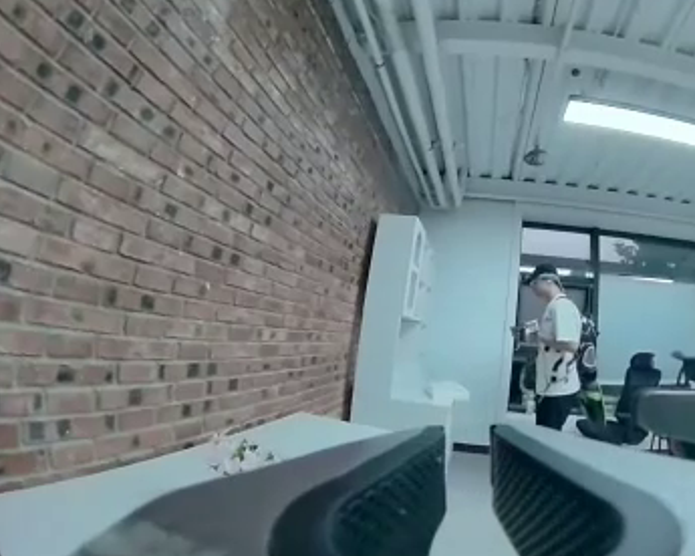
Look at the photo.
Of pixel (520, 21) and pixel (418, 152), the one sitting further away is pixel (418, 152).
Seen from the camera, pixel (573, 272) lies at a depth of 2.59 meters.
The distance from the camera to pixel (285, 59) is 1.03 meters.
